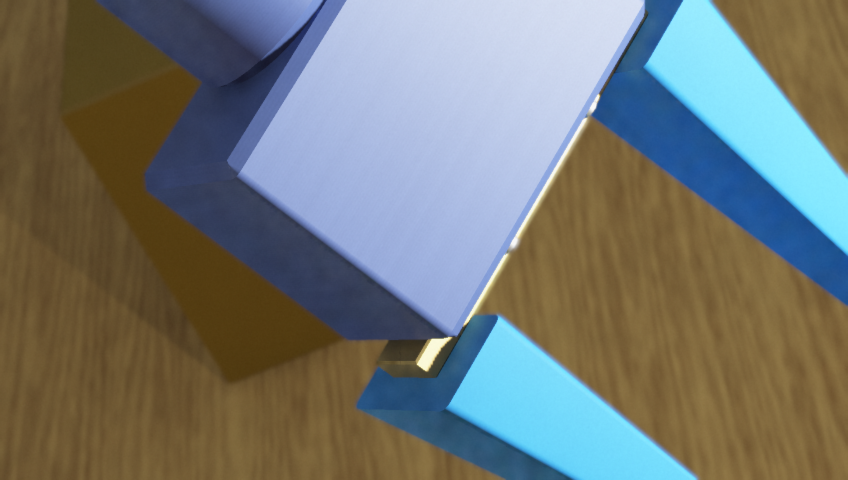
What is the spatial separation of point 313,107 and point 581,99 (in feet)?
0.20

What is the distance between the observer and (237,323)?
118.80 inches

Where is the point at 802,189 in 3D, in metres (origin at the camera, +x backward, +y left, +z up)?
(-0.649, -0.082, 0.011)

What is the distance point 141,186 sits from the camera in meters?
2.91

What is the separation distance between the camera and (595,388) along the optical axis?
2.81m

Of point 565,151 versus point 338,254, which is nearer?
point 338,254

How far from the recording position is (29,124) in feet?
11.99

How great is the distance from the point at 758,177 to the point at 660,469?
0.07 m

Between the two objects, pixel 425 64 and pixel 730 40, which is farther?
pixel 730 40

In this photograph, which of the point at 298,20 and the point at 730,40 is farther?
the point at 730,40

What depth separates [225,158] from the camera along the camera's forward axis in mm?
581

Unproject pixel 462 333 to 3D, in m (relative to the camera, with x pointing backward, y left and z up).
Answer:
(-0.616, -0.008, -0.019)

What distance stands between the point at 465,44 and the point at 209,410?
246.6 cm

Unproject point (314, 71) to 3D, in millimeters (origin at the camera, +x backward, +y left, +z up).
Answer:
(-586, 21, 33)

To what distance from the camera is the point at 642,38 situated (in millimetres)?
634

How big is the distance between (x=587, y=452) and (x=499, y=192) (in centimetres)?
5.8

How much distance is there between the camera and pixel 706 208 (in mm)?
2951

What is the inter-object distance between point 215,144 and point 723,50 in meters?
0.12

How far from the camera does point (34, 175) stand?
11.667 feet

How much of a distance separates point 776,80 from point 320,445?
1.970ft

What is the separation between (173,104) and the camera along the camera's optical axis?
2.86 metres
